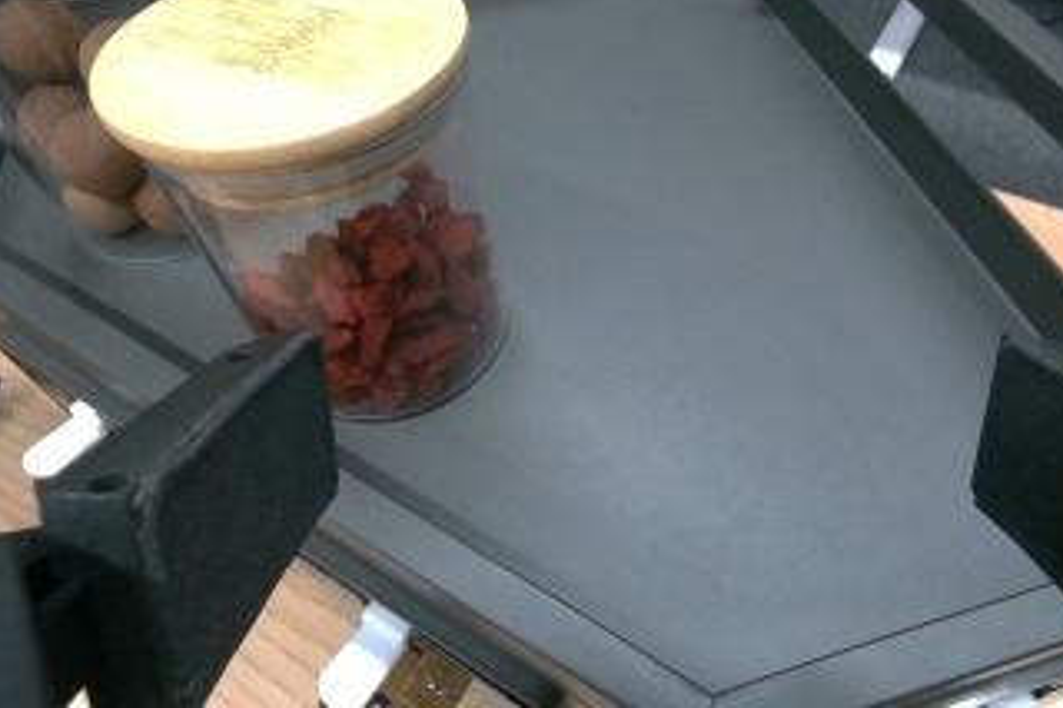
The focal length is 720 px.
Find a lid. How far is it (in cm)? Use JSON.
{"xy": [290, 58], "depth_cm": 12.6}
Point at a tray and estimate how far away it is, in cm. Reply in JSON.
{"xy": [672, 526], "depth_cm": 16.1}
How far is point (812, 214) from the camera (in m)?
0.22
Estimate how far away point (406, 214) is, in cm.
13.9
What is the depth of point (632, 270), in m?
0.21
